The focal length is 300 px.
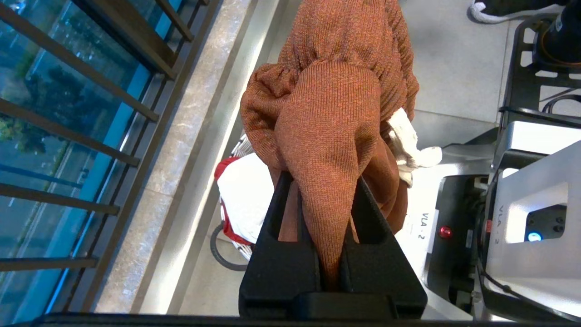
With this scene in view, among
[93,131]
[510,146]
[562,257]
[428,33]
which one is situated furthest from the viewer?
[428,33]

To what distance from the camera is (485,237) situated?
0.491 metres

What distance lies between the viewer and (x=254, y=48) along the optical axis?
108.5cm

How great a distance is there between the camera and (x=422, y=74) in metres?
1.089

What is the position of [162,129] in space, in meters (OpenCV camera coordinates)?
(-0.344, -0.107, 0.798)

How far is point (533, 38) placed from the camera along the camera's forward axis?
544mm

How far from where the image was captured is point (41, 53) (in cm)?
55.0

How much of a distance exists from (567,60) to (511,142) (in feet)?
0.557

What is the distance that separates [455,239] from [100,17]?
36.51 inches

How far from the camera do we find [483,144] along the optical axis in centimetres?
67.8

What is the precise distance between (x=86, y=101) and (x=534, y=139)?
2.883 feet

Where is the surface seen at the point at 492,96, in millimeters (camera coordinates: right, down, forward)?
(704, -255, 1020)

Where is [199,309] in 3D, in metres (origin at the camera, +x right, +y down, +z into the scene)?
(-0.305, 0.472, 0.994)

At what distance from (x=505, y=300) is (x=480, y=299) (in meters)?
0.032

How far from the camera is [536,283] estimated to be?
0.346 metres

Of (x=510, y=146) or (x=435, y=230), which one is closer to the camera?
(x=510, y=146)

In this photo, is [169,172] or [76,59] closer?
[76,59]

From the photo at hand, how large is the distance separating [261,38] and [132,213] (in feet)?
2.452

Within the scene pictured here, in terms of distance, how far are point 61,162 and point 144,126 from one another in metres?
0.215

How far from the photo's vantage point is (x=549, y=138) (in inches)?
19.04

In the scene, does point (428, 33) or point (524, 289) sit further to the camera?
point (428, 33)

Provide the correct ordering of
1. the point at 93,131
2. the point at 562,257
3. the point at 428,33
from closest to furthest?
the point at 562,257 → the point at 93,131 → the point at 428,33

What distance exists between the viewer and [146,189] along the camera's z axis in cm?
79.0
